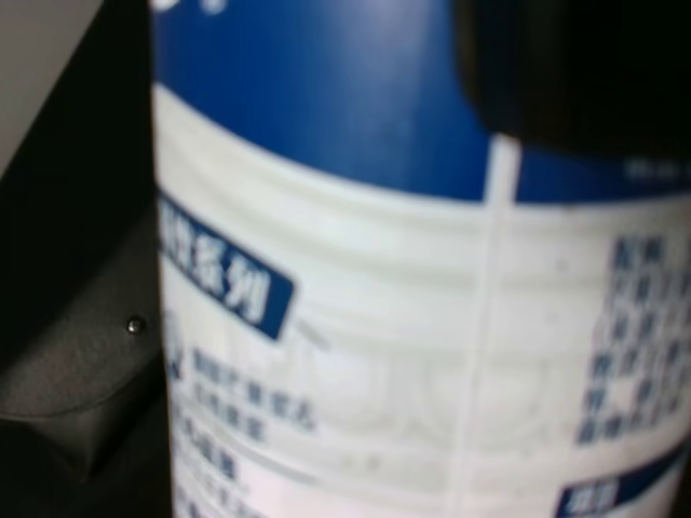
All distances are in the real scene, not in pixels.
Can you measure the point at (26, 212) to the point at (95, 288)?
roughly 0.085 m
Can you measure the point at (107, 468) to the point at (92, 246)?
roughly 0.120 m
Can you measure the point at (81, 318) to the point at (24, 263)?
roughly 0.065 m
